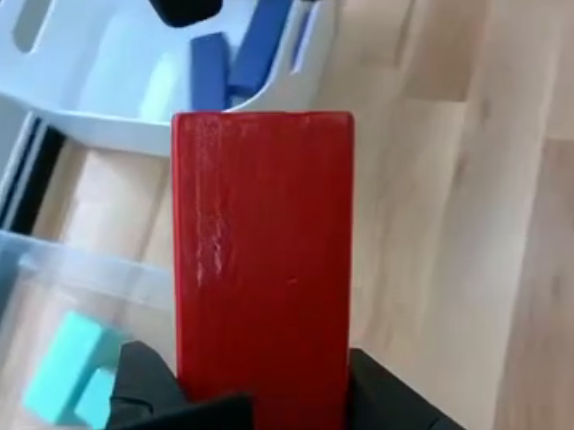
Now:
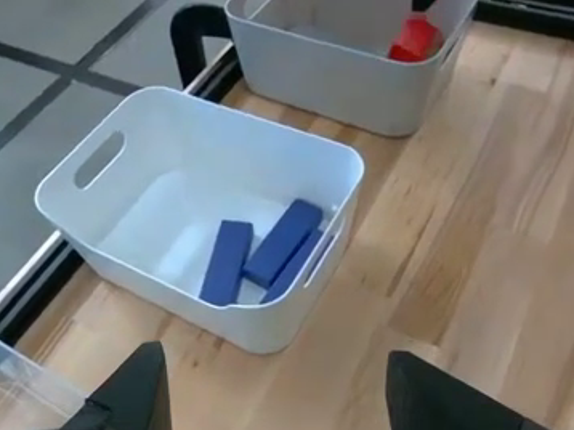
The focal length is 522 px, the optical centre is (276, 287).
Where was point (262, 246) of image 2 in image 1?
[241, 53]
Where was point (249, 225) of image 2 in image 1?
[220, 35]
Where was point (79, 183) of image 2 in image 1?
[22, 45]
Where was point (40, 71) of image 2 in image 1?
out of view
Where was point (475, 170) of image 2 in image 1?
out of view
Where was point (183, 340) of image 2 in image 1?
hidden
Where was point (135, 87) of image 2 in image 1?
out of view
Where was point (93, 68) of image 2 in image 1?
out of view
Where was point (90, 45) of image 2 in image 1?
out of view
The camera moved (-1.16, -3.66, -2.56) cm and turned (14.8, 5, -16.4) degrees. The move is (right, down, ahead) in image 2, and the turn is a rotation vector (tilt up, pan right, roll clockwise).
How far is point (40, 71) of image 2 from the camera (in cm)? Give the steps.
In image 1: out of view, so can't triangulate
Depth ≈ 207.4 cm
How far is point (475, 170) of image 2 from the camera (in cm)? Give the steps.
In image 1: out of view, so can't triangulate
Depth ≈ 43.2 cm
